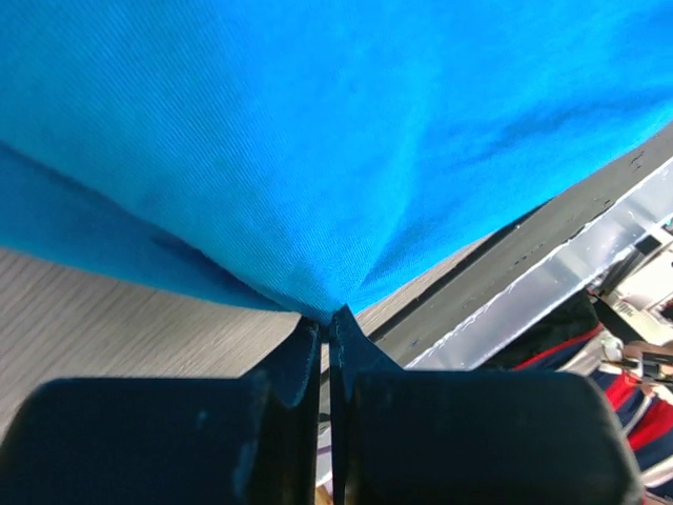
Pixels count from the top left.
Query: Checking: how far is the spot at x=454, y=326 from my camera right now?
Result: 34.2 cm
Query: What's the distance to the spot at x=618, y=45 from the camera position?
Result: 10.8 cm
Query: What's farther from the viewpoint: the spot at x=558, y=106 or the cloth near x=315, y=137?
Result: the spot at x=558, y=106
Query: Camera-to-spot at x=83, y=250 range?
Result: 8.4 cm
